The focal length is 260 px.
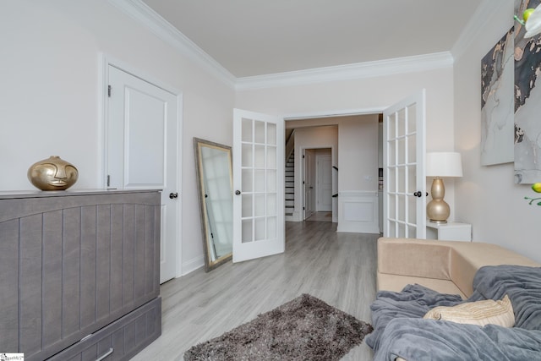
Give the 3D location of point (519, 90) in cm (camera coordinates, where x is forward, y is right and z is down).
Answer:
(177, 170, -61)

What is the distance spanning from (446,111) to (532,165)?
195 cm

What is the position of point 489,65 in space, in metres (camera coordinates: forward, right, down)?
(2.27, 1.92, -1.00)

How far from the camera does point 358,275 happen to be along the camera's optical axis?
2904mm

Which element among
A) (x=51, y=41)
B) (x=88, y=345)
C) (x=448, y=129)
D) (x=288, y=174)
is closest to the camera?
(x=88, y=345)

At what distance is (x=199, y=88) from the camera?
3.36 m

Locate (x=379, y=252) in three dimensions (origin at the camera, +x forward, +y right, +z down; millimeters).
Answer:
(2070, 865, 572)

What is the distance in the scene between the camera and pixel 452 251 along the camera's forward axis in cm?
187

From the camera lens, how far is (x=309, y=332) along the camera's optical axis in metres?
1.76

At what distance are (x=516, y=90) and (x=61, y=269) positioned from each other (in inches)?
115

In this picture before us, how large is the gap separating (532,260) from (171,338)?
7.90ft

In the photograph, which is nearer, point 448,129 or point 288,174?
point 448,129

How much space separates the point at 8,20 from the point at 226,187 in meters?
2.60

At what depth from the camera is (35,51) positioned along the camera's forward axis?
64.6 inches

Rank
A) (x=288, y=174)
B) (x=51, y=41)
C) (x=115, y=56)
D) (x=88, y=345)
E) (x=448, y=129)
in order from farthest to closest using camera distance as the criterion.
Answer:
(x=288, y=174), (x=448, y=129), (x=115, y=56), (x=51, y=41), (x=88, y=345)

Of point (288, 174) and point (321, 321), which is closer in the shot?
point (321, 321)

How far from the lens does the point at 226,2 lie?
2.36 metres

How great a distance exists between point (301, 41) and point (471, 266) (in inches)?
108

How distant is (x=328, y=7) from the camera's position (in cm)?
243

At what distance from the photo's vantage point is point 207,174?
3371 mm

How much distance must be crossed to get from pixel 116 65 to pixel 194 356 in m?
2.27

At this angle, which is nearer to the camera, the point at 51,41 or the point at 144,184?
the point at 51,41

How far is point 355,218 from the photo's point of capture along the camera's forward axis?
5543 millimetres
